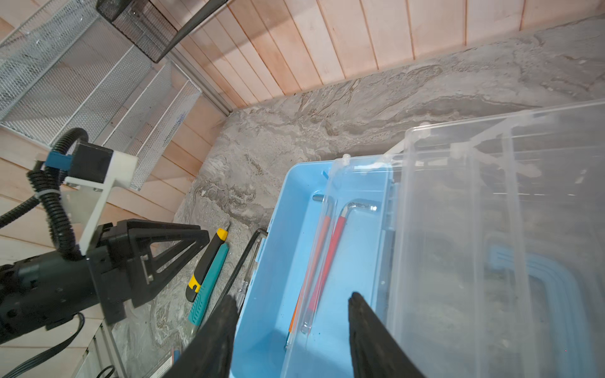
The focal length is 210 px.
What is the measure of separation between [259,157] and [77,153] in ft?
1.221

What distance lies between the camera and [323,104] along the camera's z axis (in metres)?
0.485

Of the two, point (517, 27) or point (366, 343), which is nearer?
point (366, 343)

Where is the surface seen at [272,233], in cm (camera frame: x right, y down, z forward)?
(-2.2, 6.5, 30.3)

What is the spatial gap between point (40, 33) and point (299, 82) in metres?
0.570

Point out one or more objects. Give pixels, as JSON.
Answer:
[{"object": "transparent lid", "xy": [490, 229]}]

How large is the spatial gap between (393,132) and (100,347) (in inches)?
32.91

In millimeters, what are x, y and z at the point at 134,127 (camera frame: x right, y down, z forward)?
(-432, -153, 597)

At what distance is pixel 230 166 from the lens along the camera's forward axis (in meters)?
0.597

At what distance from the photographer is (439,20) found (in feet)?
1.166

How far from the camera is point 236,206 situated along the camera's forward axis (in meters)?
0.497

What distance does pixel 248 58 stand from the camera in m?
0.589

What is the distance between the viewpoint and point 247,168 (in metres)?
0.542

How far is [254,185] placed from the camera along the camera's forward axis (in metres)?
0.493

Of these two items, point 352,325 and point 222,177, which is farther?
point 222,177

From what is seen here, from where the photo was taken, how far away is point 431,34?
37.5 cm

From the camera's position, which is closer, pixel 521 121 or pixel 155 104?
pixel 521 121

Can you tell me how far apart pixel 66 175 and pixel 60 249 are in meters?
0.060
